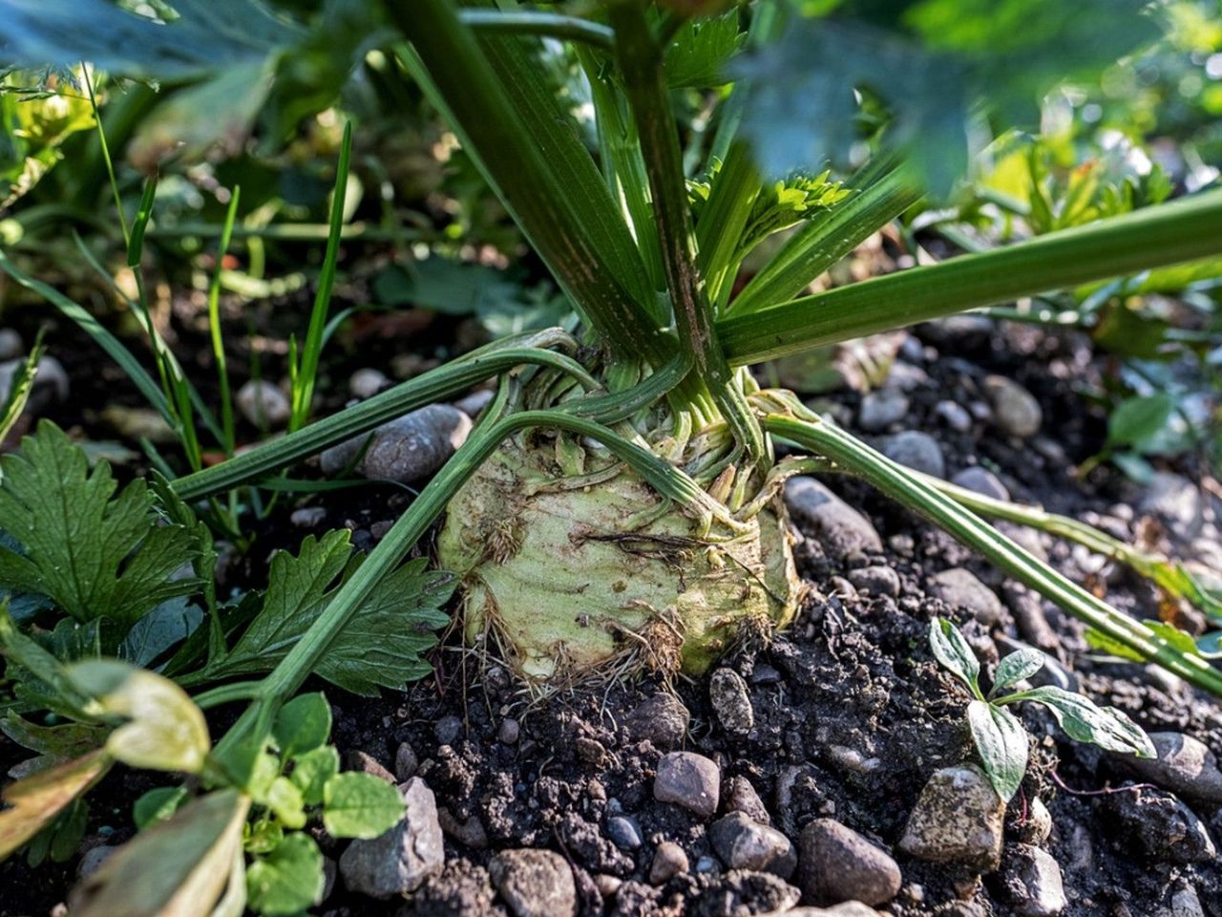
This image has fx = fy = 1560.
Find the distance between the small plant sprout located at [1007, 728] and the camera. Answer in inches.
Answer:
The depth is 17.3 in.
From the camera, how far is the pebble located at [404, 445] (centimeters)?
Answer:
I'd estimate 51.1 cm.
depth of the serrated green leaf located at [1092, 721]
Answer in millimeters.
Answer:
Roughly 445 mm.
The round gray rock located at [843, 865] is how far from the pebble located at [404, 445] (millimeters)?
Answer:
Roughly 196 mm in a straight line.
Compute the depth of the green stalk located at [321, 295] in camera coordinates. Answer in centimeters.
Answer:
That's 49.1 cm.
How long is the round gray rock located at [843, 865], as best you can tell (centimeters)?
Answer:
I'd put the round gray rock located at [843, 865] at 3.0 cm.
